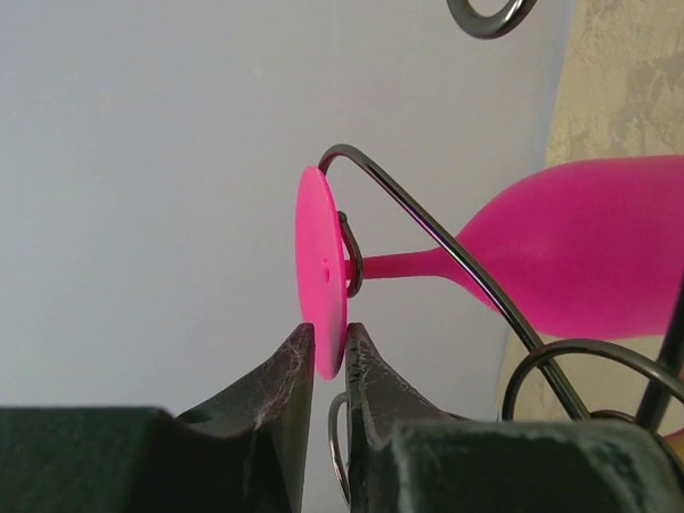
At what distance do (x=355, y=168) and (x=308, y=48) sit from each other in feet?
0.357

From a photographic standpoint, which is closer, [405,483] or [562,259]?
[405,483]

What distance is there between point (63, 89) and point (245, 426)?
1.104 feet

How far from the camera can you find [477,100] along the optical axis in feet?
1.419

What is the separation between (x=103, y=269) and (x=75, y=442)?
0.373 m

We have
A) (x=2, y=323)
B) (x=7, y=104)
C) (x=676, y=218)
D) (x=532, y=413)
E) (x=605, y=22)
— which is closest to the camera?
(x=676, y=218)

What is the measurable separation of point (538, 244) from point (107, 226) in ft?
1.062

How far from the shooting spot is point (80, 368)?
14.94 inches

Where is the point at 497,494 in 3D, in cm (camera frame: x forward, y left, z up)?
(2.9, -1.1, -1.6)

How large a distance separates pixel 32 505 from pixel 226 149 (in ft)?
1.181

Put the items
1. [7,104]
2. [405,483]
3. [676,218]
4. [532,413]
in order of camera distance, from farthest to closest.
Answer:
[532,413], [7,104], [676,218], [405,483]

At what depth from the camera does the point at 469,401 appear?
58.7 centimetres

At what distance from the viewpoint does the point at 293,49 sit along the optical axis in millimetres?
358

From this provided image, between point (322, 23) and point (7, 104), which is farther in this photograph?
point (322, 23)

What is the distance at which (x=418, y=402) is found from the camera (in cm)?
8.2

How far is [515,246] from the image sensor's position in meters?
0.160

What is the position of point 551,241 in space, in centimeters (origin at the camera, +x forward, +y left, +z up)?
(15.5, -7.5, 0.5)

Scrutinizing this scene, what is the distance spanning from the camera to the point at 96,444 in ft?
0.106

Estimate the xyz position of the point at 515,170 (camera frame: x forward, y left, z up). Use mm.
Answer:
(478, -190, 94)

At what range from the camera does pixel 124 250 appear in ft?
1.195

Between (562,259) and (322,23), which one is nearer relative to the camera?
(562,259)

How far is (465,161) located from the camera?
1.484 feet

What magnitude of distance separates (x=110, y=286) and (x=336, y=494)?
368 millimetres
